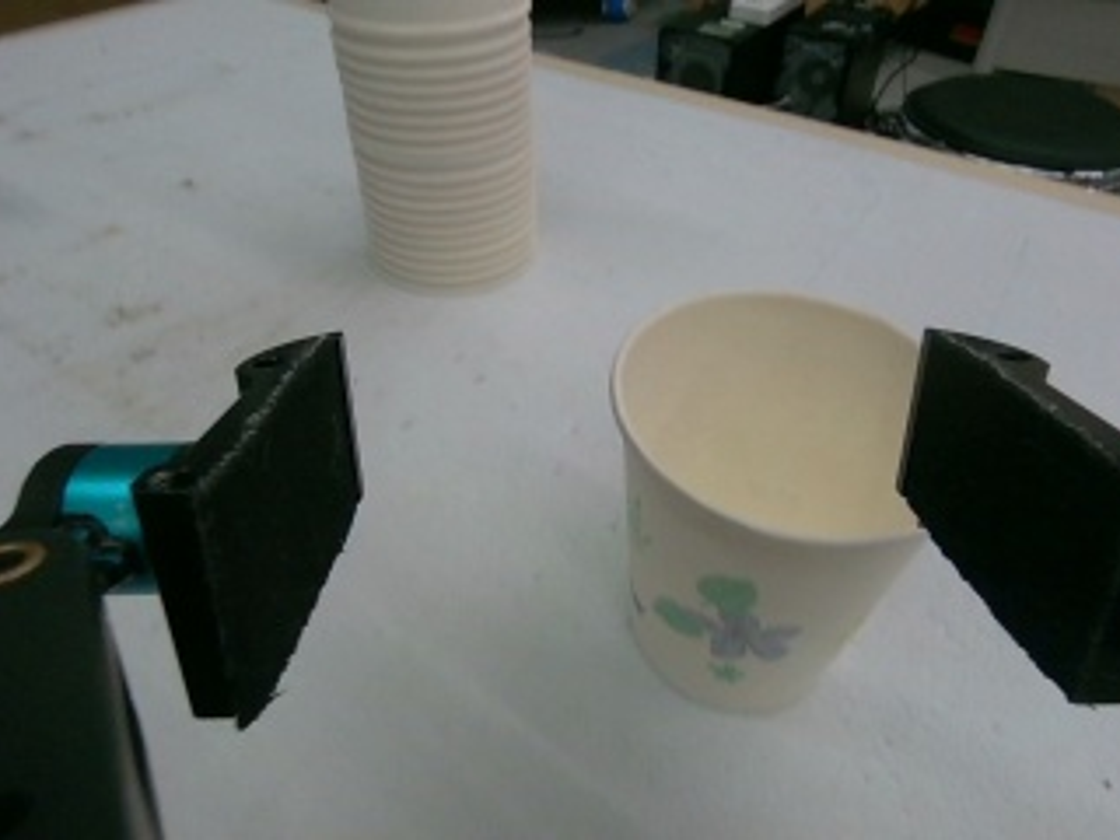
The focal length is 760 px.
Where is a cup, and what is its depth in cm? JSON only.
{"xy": [764, 376], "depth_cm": 18.3}
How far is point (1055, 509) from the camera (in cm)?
7.8
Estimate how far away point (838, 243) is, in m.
0.346
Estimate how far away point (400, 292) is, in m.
0.313
